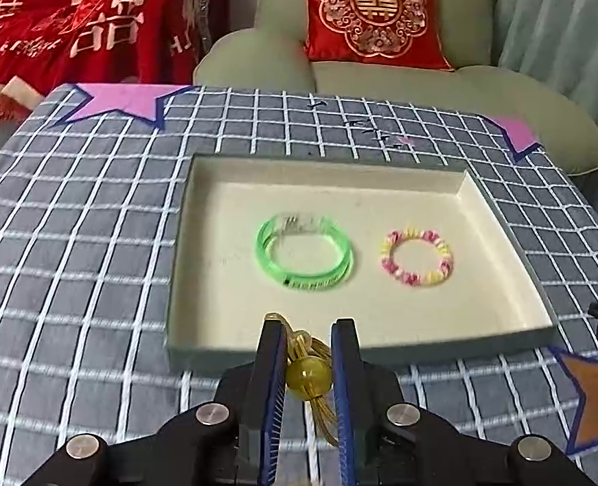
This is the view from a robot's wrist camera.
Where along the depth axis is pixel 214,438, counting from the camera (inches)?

Maybe 2.8 inches.

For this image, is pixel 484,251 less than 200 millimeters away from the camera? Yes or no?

No

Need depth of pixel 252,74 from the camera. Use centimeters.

76.9 centimeters.

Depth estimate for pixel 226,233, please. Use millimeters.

I'd estimate 363 millimeters.

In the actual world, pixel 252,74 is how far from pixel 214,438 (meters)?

The distance is about 0.788 meters.

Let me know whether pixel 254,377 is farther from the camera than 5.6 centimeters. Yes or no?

Yes

